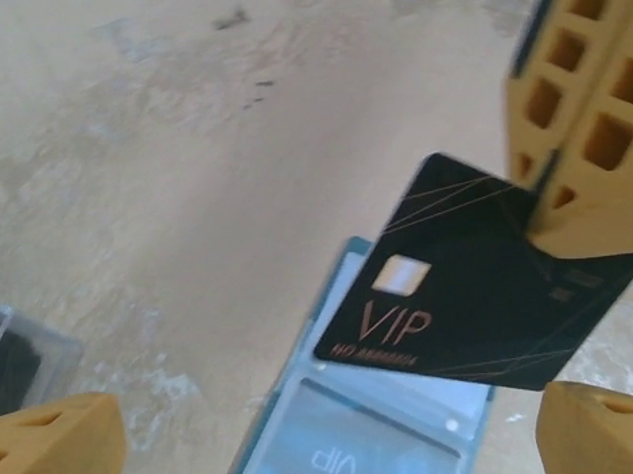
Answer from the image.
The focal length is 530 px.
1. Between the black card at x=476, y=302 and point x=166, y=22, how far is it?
37.0 cm.
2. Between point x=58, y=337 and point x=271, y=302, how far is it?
11.6 cm.
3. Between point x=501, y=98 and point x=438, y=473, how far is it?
26.0 cm.
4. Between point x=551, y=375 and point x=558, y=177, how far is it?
7.0 cm.
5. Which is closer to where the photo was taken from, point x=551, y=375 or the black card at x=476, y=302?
The black card at x=476, y=302.
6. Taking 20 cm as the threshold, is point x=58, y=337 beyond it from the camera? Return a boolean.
True
